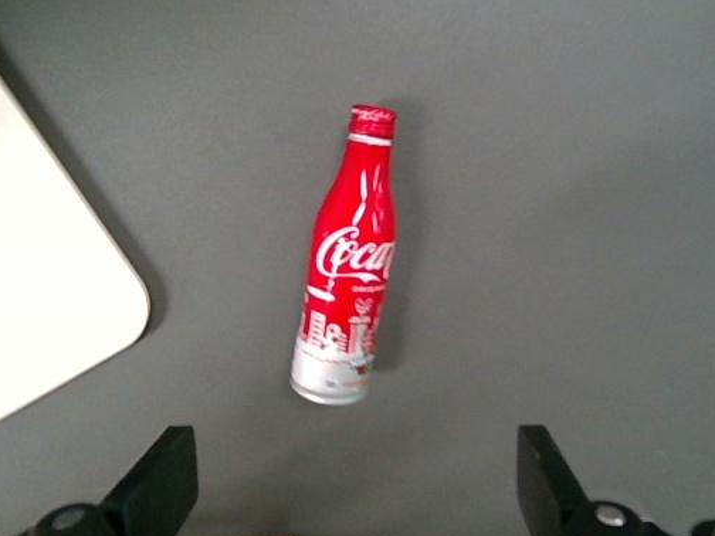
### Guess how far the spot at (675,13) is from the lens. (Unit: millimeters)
Its depth is about 326 millimeters.

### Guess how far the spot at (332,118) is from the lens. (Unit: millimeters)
Its depth is about 351 millimeters.

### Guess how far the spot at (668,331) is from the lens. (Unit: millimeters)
Its depth is about 376 millimeters.

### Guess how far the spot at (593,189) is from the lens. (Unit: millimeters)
Its depth is about 354 millimeters.

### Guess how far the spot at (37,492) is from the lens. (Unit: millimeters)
Its depth is about 425 millimeters.

